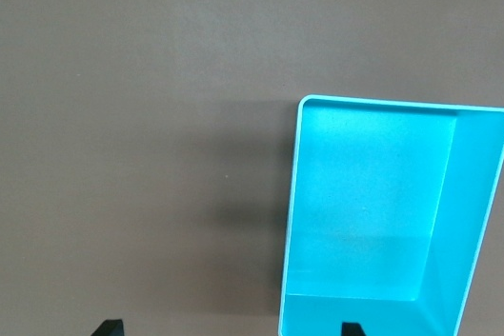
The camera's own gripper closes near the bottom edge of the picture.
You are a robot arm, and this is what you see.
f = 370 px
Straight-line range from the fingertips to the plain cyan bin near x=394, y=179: 16.8 in.
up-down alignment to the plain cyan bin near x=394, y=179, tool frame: Up: 1.7 in.
